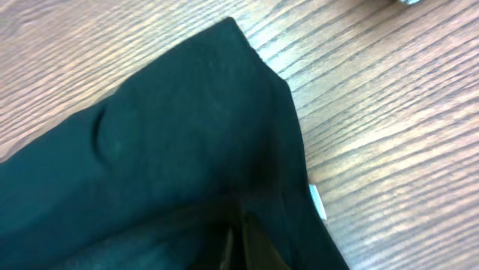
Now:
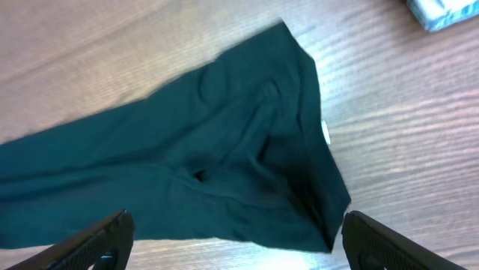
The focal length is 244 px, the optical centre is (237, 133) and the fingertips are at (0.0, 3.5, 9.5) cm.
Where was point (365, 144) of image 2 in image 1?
[347, 195]
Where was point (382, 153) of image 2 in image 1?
[375, 204]
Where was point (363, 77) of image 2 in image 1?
[321, 90]
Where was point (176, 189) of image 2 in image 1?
out of view
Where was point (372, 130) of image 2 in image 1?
[352, 171]
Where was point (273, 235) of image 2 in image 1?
out of view
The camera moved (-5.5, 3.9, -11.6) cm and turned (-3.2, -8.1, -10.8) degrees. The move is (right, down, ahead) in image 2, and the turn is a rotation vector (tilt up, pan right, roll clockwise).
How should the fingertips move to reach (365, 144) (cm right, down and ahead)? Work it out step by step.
In image 1: (347, 195)
Lens distortion: small
Without the rotation = (347, 195) rotated by (3.2, 8.1, 10.8) degrees = (376, 209)
Disparity in y = 209 - 144 = 65 px
Pixels from centre = 209 - 133 = 76 px
Depth = (focal length * move down - pixels from centre * move ahead) / disparity = (244 * 3.9 - 76 * (-11.6)) / 65 = (951.6 - (-881.6)) / 65 = 1833.2 / 65 = 28.2 cm
Right of the camera ≈ 15.0 cm
Down from the camera ≈ 1.2 cm
From the fingertips = (right, down, depth) - fingertips = (15.0, 1.2, 28.2) - (0.0, 3.5, 9.5) = (15.0, -2.3, 18.7) cm
Would closing now pinch that exact spot? no
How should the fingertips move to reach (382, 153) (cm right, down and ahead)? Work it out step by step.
In image 1: (375, 204)
Lens distortion: small
Without the rotation = (375, 204) rotated by (3.2, 8.1, 10.8) degrees = (405, 225)
Disparity in y = 225 - 153 = 72 px
Pixels from centre = 225 - 133 = 92 px
Depth = (focal length * move down - pixels from centre * move ahead) / disparity = (244 * 3.9 - 92 * (-11.6)) / 72 = (951.6 - (-1067.2)) / 72 = 2018.8 / 72 = 28.0 cm
Right of the camera ≈ 16.8 cm
Down from the camera ≈ 2.3 cm
From the fingertips = (right, down, depth) - fingertips = (16.8, 2.3, 28.0) - (0.0, 3.5, 9.5) = (16.8, -1.2, 18.5) cm
Would closing now pinch that exact spot? no
